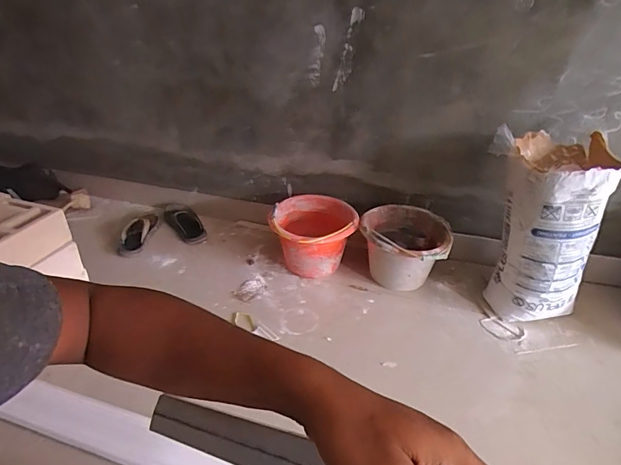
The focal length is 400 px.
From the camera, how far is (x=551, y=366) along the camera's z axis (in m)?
1.073

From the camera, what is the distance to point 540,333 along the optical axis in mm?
1179

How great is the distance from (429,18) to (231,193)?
3.202ft

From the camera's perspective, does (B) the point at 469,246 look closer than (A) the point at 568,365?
No

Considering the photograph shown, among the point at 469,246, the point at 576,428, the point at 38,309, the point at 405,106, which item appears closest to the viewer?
the point at 38,309

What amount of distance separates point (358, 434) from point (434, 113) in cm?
121.0

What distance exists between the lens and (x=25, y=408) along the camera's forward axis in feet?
2.975

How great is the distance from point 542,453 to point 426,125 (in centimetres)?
94.2

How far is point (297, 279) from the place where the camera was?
135.5 centimetres

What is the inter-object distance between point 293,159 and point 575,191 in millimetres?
891

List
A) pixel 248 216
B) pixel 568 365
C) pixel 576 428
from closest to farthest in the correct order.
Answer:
pixel 576 428 → pixel 568 365 → pixel 248 216

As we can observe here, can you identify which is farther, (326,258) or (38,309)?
(326,258)

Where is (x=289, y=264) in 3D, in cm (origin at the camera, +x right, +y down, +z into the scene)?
(-7.1, 10.8, 134.5)

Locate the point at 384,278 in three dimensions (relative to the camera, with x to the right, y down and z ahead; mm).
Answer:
(240, 151, 1293)

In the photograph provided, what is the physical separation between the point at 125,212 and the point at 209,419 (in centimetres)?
167.9

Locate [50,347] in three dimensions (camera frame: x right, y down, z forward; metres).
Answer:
(-0.185, 0.082, 0.284)

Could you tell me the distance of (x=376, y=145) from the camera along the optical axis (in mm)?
1386

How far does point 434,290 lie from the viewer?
131.0cm

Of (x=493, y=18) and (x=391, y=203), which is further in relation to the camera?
(x=391, y=203)

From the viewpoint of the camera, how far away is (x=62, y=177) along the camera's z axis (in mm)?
1935

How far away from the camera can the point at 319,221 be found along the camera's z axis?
145.1 centimetres

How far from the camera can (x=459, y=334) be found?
1.173m

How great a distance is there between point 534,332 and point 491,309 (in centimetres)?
12.9
